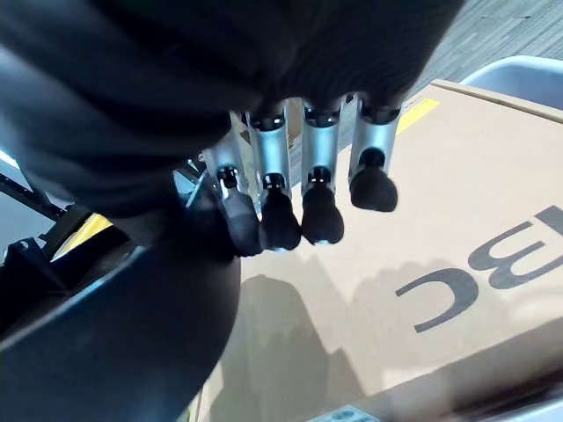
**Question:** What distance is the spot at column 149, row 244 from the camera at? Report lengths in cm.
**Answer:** 8.6

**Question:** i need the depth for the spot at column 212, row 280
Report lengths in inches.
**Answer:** 4.1

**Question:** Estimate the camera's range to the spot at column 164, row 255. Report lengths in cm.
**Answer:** 8.8

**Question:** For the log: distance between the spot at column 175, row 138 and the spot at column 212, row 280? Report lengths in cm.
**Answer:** 5.7

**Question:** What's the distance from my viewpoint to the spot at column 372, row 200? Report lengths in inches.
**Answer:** 4.1

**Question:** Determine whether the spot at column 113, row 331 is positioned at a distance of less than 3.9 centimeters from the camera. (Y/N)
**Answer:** N

